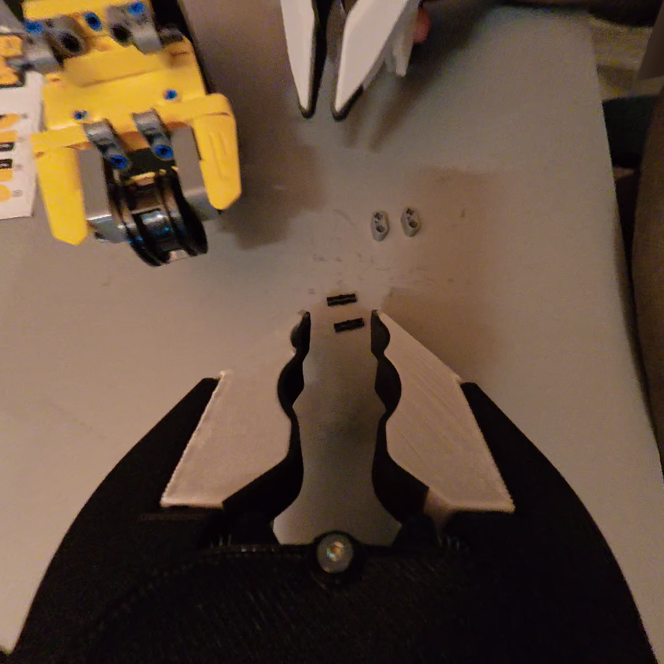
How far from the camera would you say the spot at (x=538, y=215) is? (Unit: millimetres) 203 mm.
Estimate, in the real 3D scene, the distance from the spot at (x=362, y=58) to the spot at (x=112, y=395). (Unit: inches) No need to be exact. 7 in.
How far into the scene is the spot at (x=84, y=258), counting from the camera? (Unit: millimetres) 184 mm.
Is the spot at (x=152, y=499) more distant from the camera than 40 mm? Yes.
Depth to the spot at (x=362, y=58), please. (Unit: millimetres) 132 mm.
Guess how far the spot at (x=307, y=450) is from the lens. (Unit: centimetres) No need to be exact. 15 cm.
